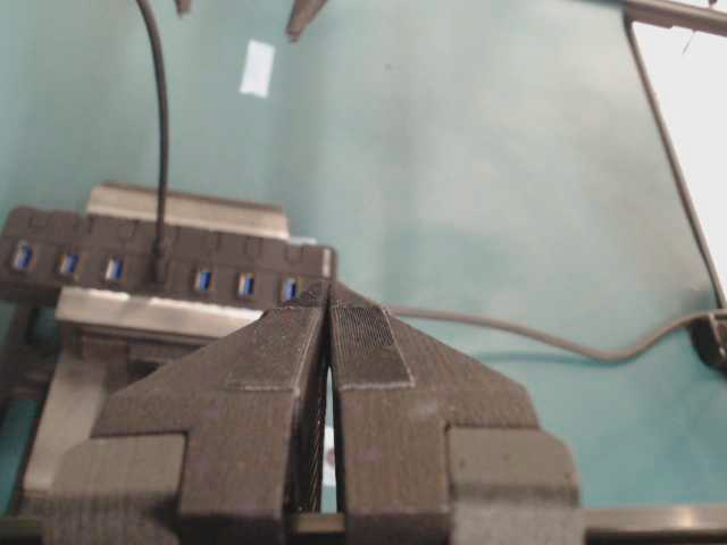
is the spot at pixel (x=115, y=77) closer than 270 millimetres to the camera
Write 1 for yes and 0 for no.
0
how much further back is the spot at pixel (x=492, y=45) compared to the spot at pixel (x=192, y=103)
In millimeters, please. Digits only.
110
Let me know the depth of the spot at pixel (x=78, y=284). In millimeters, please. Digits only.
326
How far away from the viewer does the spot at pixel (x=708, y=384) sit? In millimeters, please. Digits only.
437
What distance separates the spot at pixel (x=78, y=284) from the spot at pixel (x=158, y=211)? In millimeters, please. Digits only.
57
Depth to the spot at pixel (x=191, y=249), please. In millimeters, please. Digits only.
350
